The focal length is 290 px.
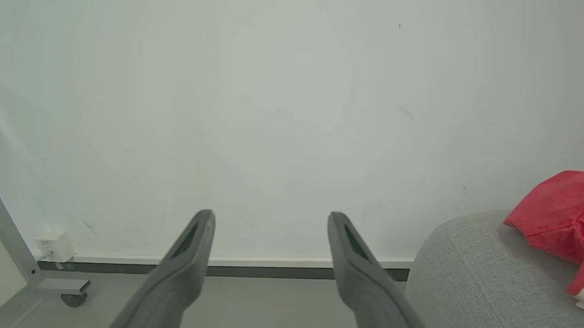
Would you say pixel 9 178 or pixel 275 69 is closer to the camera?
pixel 275 69

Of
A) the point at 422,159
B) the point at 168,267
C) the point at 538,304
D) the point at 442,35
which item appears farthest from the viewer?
the point at 422,159

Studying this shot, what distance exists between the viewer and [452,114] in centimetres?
59.7

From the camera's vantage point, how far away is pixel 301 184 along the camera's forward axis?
0.691 meters

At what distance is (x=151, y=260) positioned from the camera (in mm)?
824

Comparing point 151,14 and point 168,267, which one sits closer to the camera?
point 168,267

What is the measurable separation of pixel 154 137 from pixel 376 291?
2.393ft

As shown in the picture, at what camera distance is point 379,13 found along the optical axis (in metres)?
0.558

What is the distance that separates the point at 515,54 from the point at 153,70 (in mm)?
712

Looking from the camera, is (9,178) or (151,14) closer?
(151,14)

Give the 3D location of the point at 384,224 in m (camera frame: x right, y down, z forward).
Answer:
(0.223, 0.148, 0.699)

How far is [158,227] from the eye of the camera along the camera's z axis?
2.603 feet

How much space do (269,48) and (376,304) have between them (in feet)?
1.961

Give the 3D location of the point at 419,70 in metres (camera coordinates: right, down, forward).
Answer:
(0.239, -0.174, 0.580)

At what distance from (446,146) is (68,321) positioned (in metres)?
1.052

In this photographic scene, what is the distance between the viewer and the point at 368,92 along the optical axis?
60.4cm

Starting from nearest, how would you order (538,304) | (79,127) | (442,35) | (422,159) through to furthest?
(538,304), (442,35), (422,159), (79,127)

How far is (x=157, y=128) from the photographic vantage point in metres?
0.690

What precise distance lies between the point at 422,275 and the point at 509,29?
45.8 cm

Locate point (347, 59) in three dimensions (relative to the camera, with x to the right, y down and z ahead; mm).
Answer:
(106, -199, 590)

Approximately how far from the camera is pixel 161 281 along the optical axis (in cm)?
7.0

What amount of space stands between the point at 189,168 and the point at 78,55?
1.167ft

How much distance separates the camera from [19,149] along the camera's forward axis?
765 mm
